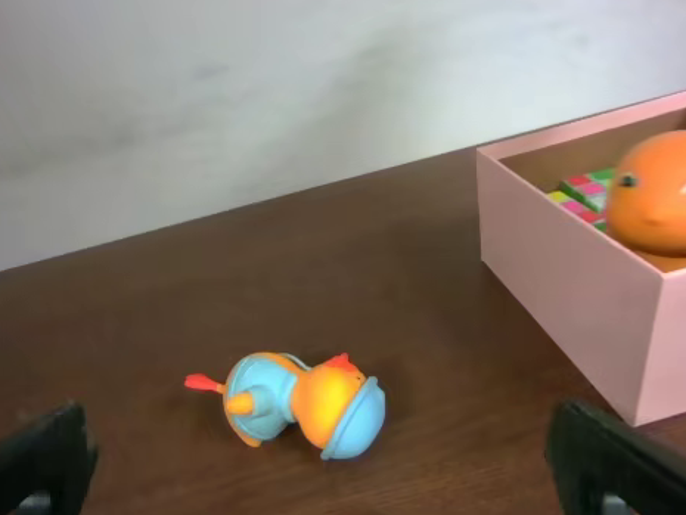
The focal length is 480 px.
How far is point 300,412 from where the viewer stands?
27.2cm

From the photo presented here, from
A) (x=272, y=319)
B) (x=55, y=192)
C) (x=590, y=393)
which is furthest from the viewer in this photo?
(x=55, y=192)

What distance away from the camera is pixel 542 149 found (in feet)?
1.204

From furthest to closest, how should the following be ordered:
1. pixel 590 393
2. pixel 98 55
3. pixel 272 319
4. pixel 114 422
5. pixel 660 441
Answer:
pixel 98 55 → pixel 272 319 → pixel 114 422 → pixel 590 393 → pixel 660 441

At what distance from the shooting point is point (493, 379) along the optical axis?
12.32 inches

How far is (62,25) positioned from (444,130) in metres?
0.455

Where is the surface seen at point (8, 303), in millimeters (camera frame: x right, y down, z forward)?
(-381, 52, 526)

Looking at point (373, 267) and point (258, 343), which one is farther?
point (373, 267)

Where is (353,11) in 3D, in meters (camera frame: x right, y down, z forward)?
(0.011, -0.276, 0.534)

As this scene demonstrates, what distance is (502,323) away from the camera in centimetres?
35.4

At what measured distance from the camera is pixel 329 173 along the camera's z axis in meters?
0.624

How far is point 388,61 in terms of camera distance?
56.8cm

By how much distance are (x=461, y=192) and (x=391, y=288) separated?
0.180m

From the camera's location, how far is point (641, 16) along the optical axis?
1.959 feet

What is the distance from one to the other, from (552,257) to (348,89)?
366 mm

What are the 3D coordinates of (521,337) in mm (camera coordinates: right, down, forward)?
(125, 56, 339)

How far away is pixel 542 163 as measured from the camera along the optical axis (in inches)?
14.68

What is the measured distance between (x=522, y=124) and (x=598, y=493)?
2.062 ft

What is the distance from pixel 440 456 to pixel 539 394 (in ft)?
0.245

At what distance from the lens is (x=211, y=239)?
0.557 metres

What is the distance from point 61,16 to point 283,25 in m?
0.233

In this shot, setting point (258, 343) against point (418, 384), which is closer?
point (418, 384)
